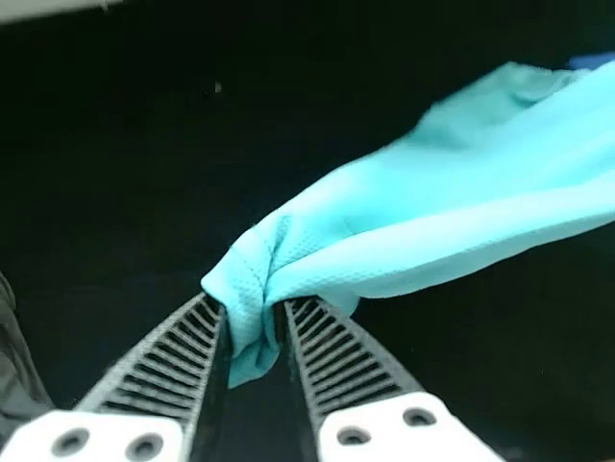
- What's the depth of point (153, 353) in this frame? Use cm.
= 9.5
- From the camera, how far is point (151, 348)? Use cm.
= 9.5
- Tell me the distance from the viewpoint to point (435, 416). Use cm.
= 7.7
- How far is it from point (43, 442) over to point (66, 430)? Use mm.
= 4
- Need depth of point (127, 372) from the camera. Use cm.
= 8.7
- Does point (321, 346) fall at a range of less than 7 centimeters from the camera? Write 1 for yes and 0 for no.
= 0
